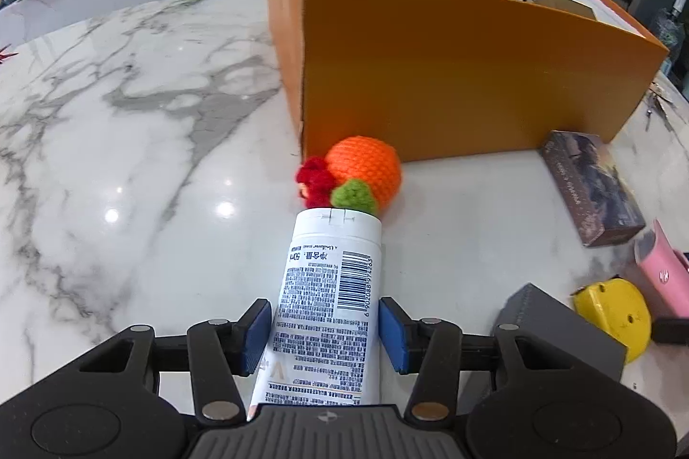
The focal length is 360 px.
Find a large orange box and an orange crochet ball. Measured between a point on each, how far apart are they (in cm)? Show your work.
Large orange box: at (429, 71), depth: about 15.9 cm
Orange crochet ball: at (363, 158), depth: about 17.0 cm
Difference across the image: about 5.4 cm
Depth difference = 17.0 - 15.9 = 1.1 cm
Total distance = sqrt(difference across the image^2 + depth difference^2) = sqrt(5.4^2 + 1.1^2) = 5.5 cm
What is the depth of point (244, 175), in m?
0.212
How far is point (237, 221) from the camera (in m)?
0.194
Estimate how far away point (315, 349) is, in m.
0.124
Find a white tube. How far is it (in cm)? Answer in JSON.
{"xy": [320, 354], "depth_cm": 12.3}
